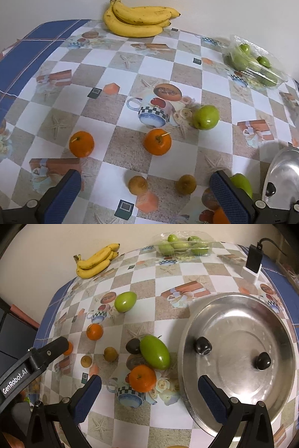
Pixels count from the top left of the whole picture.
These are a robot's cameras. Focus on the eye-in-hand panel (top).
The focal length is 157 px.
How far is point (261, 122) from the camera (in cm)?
26.8
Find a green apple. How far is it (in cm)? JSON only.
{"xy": [206, 117], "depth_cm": 22.6}
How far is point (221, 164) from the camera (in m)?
0.222
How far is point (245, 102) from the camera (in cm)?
28.9
